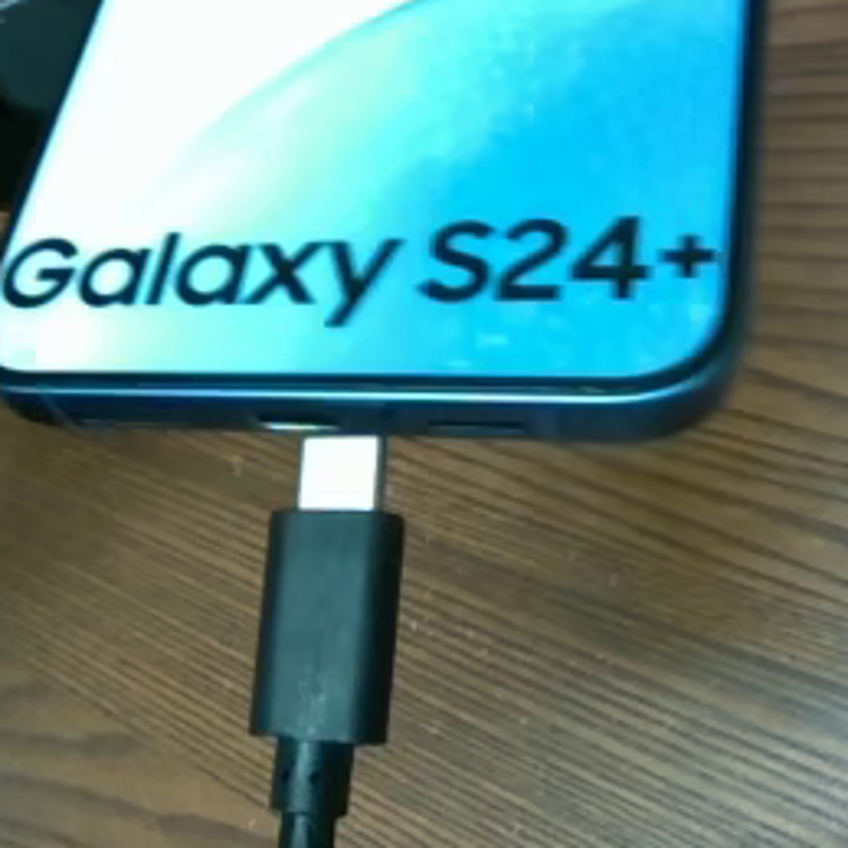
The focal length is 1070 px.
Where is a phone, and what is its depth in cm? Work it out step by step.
Position in the image: (378, 224)
Edges: (14, 214), (748, 214)
Size in pixels = 748 − 14 = 734 px
Physical size ≈ 7.4 cm
Distance = focal length × physical size / size in pixels = 1070 × 7.4 / 734 = 10.8 cm
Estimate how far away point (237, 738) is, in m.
0.320
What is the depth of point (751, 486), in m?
0.261
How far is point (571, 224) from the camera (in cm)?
9.4
